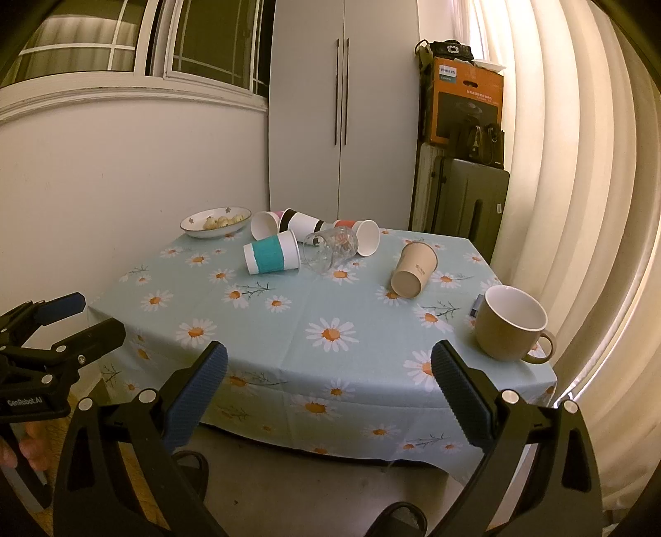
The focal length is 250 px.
Input: ok so point column 271, row 319 and point column 366, row 120, which one is further away from the camera in this shot
Output: point column 366, row 120
Input: i need the depth for point column 244, row 459
Use centimetres.
Output: 48.0 centimeters
Input: Need depth of point column 261, row 374 from the camera. Use centimetres.
Output: 27.4 centimeters
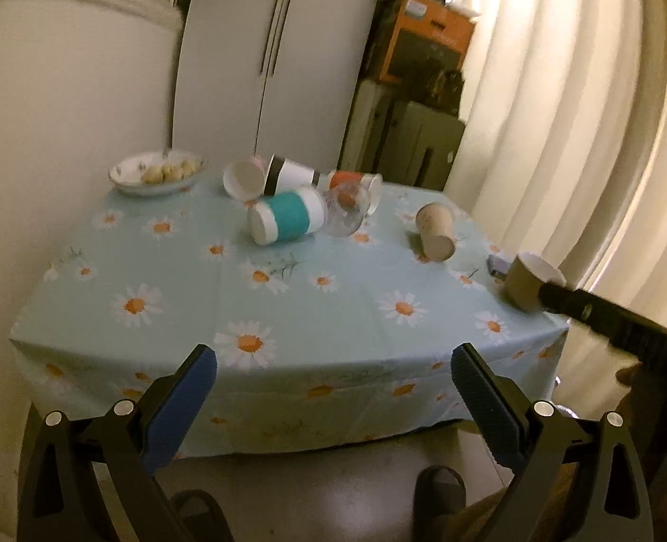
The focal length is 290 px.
Input: ok so point column 249, row 230 and point column 199, row 336, which one is further away from the camera in this shot
Output: point column 249, row 230
Input: i need the depth for point column 363, row 199
Use centimetres.
Output: 46.7 centimeters
Input: Need depth of point column 198, row 122 from the camera. Use centimetres.
Output: 136.4 centimeters
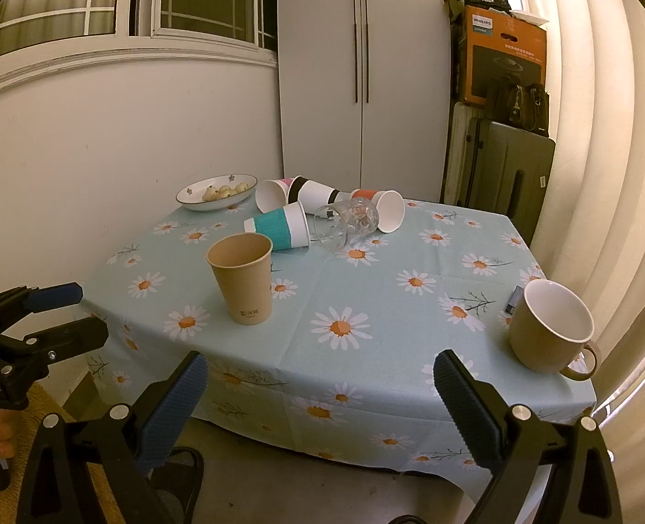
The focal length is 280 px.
Input: ok so point column 492, row 68 and point column 257, row 480, which one is further away from the camera in this shot
Output: point column 492, row 68
Input: i need the depth for point column 156, row 279
Use centimetres.
Output: 38.6 centimeters
Input: Need depth of point column 479, row 189 from the camera. Use centimetres.
Output: 106.7 centimeters
